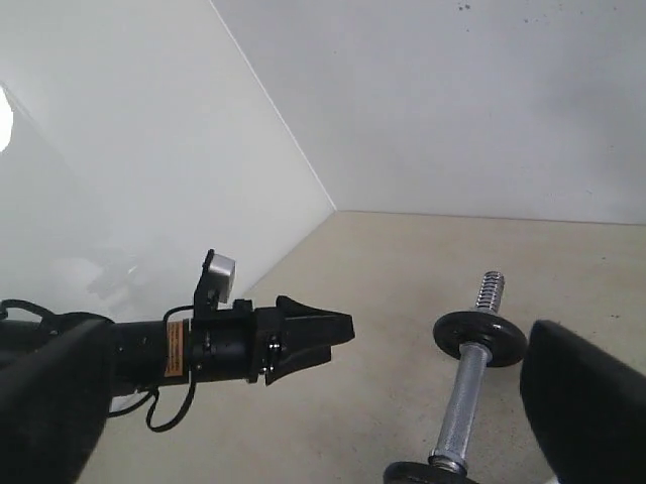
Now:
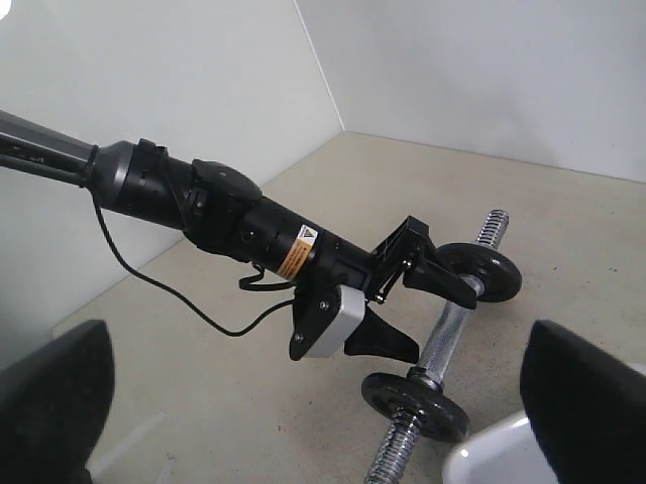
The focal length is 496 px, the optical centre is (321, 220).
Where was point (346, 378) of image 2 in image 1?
[368, 470]
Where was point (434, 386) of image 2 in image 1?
[457, 468]
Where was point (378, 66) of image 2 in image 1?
[356, 149]
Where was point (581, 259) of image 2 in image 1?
[583, 310]
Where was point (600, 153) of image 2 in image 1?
[580, 203]
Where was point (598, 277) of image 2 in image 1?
[602, 326]
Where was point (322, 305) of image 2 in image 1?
moved
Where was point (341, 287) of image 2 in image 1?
moved
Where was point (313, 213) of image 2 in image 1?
[315, 297]
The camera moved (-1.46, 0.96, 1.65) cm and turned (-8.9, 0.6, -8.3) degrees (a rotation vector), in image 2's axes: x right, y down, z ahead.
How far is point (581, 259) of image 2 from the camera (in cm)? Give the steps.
Same point in image 1: (583, 310)
Lens distortion: small
Corrected for the turn = (583, 310) rotated by (8.9, -0.6, 8.3) degrees = (561, 267)
Parallax in x = 561 - 581 = -20 px
Pixels from centre = 561 - 321 = 240 px
Depth = (focal length × move right - pixels from centre × move ahead) / parallax = (496 × (-1.46) - 240 × 1.65) / (-20) = (-724.16 - 396) / (-20) = -1120.16 / (-20) = 56.0 cm
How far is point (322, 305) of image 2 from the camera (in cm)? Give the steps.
Same point in image 1: it moved, so can't triangulate
Depth ≈ 36.5 cm
